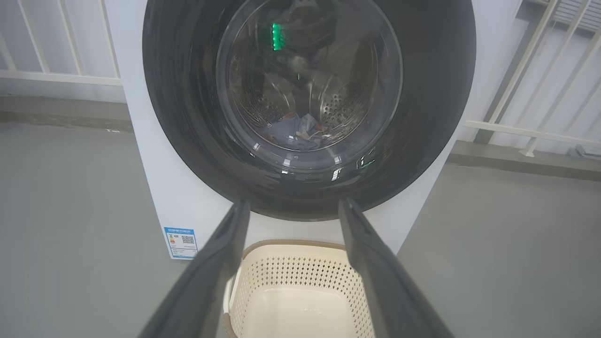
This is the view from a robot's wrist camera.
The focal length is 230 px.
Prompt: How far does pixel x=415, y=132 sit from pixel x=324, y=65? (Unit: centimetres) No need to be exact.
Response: 19 cm

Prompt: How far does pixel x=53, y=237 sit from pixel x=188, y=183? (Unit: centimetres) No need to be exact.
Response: 53 cm

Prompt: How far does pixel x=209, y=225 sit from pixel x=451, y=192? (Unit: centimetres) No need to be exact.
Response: 113 cm

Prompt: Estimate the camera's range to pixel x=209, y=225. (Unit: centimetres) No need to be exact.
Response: 53 cm

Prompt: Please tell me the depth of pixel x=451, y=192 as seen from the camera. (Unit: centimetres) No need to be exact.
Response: 113 cm

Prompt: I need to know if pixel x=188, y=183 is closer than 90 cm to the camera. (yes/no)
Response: yes

